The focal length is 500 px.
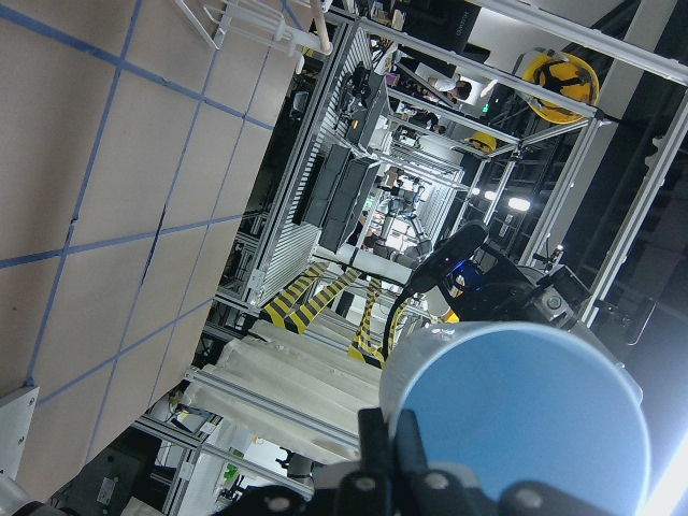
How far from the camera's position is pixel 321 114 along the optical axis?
72.27 inches

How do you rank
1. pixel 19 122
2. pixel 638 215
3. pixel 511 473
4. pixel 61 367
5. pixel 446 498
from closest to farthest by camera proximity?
pixel 446 498, pixel 511 473, pixel 19 122, pixel 61 367, pixel 638 215

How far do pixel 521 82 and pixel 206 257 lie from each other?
1.33 meters

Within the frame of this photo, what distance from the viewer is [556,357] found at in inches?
7.21

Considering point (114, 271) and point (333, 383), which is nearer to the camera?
point (114, 271)

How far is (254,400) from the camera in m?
1.93

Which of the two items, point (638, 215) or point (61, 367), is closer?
point (61, 367)

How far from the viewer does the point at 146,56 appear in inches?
24.63

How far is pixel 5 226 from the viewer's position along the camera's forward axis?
0.51 m

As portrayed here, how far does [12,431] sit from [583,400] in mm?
731

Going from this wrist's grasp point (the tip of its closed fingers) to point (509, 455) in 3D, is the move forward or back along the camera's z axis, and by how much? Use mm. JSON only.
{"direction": "forward", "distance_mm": 42}

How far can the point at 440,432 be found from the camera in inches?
8.29

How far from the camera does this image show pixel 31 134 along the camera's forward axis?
493mm

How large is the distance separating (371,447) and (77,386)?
0.82 metres

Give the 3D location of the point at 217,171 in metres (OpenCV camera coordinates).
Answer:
(-0.265, -0.181, 1.021)

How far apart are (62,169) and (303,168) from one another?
1386mm

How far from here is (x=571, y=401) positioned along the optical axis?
185mm

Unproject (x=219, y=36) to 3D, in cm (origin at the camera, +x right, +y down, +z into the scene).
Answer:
(-20.0, -35.3, 78.6)

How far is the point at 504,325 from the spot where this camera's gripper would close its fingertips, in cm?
5.6

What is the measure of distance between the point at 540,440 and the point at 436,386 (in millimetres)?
44

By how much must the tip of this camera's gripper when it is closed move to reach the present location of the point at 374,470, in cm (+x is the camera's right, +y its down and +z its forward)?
(-0.6, -0.7, -4.0)

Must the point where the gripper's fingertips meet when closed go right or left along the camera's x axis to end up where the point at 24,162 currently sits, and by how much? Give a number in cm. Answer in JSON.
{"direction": "left", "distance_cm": 33.6}

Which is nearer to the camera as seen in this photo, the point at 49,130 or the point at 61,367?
the point at 49,130

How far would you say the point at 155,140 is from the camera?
0.73 meters

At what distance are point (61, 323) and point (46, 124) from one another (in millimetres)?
299

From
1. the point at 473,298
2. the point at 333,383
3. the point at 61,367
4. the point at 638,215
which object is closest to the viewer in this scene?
the point at 473,298

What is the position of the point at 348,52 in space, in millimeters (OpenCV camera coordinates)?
(7, -762, 1826)
